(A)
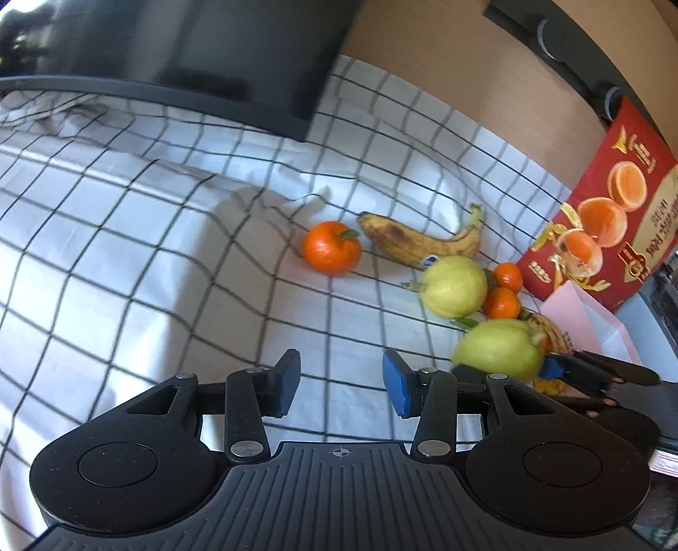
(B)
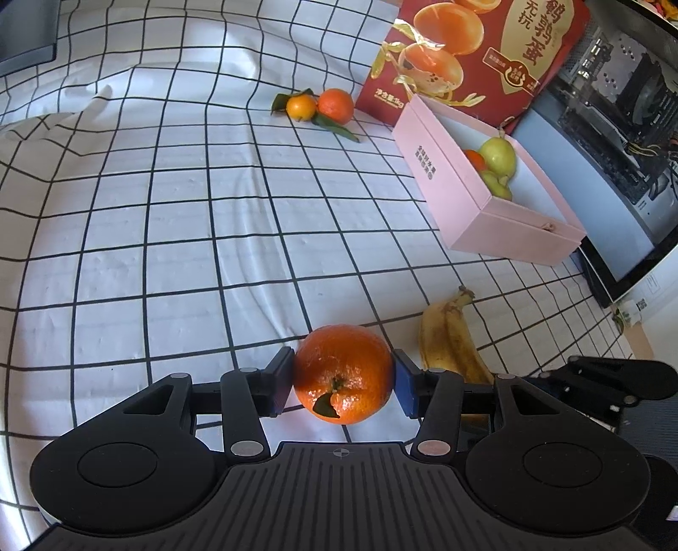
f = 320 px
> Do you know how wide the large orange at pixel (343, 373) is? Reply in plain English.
To fit around the large orange at pixel (343, 373), the fingers should spread 4.2 centimetres.
